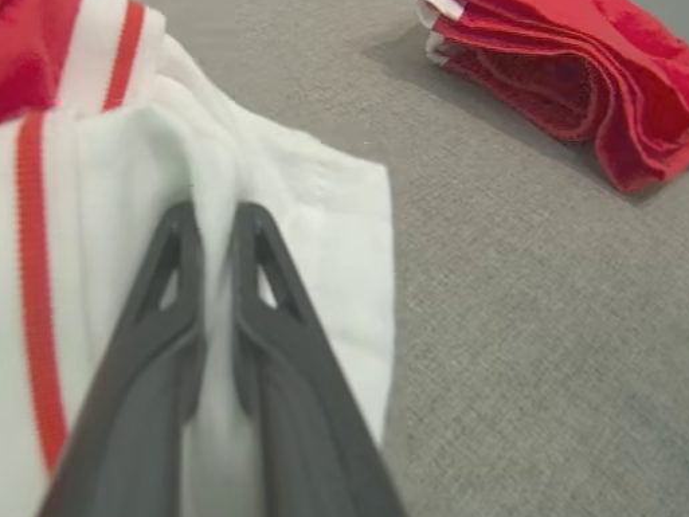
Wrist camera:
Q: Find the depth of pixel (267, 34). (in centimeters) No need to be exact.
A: About 35 centimeters.
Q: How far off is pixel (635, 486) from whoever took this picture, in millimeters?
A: Close to 211 millimeters.
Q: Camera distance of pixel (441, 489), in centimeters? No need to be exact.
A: I'd say 18 centimeters.
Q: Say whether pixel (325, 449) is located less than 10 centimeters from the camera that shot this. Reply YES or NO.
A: YES
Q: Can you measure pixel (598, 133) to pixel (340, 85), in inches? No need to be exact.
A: Looks like 5 inches.
